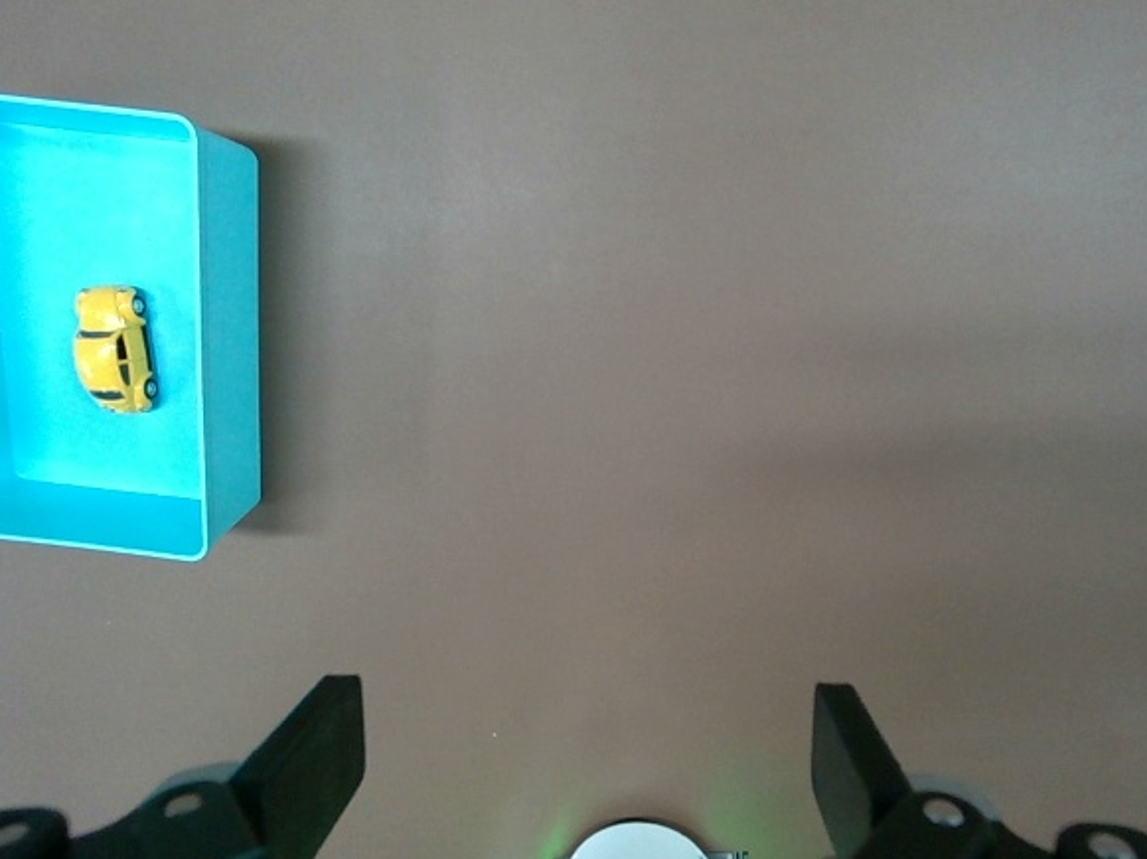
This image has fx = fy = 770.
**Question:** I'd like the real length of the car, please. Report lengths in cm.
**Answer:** 10.1

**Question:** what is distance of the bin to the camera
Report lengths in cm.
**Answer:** 59.3

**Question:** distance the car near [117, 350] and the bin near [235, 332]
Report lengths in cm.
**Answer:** 10.7

